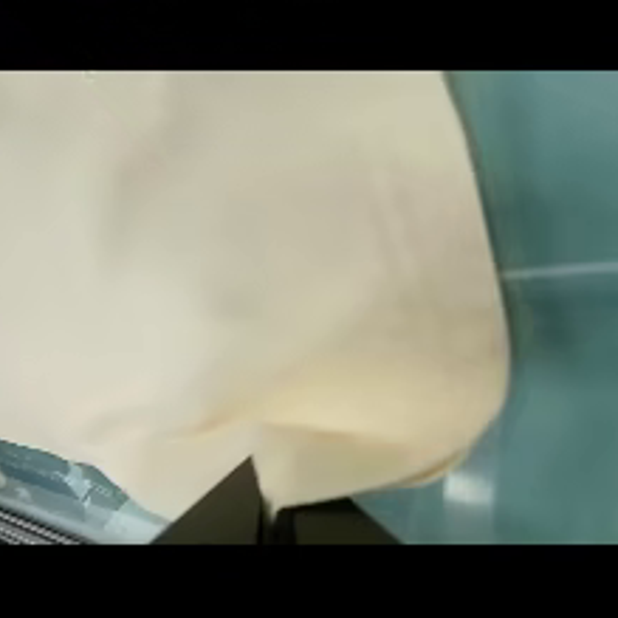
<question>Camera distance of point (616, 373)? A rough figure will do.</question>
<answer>about 144 millimetres</answer>
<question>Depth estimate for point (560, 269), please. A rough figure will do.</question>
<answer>about 135 millimetres</answer>
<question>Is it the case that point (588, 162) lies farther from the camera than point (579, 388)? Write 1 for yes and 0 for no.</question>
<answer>0</answer>
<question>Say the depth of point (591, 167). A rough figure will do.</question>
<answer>about 120 millimetres</answer>
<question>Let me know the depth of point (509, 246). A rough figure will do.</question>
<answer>about 138 millimetres</answer>
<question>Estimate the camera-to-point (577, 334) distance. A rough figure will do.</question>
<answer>about 143 millimetres</answer>
